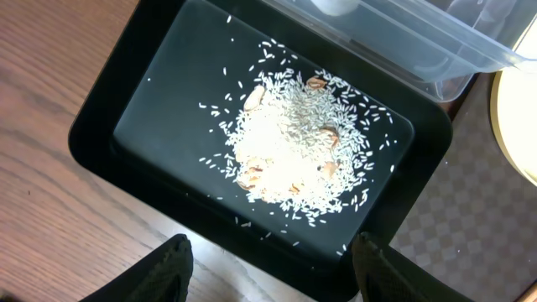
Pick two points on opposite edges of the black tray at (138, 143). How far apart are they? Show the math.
Physical span ≈ 27.7 cm
Opposite edges: (114, 50), (403, 218)
Span in pixels = √((403 - 114)² + (218 - 50)²) = 334 px
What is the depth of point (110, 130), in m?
0.255
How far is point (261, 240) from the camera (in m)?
0.259
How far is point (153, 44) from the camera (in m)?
0.246
